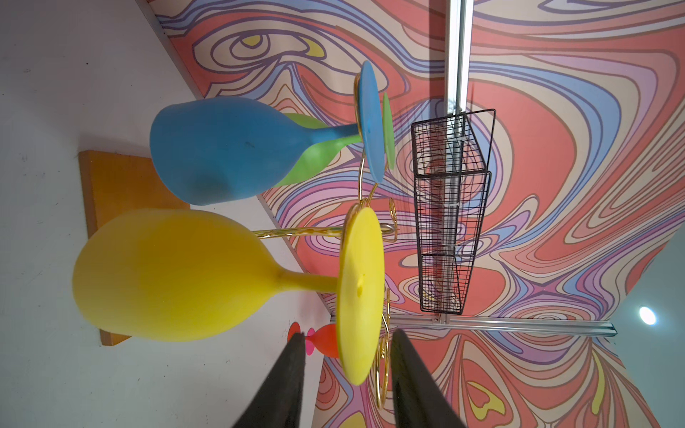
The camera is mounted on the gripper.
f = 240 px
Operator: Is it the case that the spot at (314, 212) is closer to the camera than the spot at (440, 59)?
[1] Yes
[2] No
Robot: [2]
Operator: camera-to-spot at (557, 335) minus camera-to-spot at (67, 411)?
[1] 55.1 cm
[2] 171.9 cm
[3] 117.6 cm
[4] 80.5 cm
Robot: [1]
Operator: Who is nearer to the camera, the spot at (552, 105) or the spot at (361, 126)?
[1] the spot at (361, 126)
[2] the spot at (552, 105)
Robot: [1]
